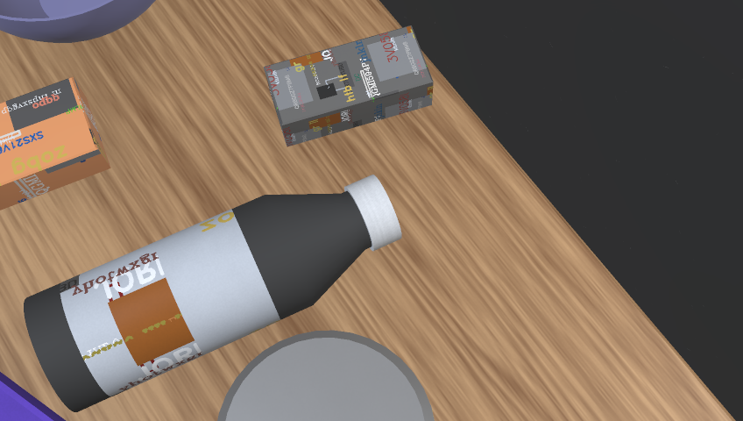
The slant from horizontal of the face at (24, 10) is 44°.
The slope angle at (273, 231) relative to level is 0°.
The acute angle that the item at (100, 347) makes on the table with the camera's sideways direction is 25°.
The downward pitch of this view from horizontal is 68°.
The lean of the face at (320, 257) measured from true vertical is 43°.
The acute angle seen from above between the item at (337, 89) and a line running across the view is 17°.
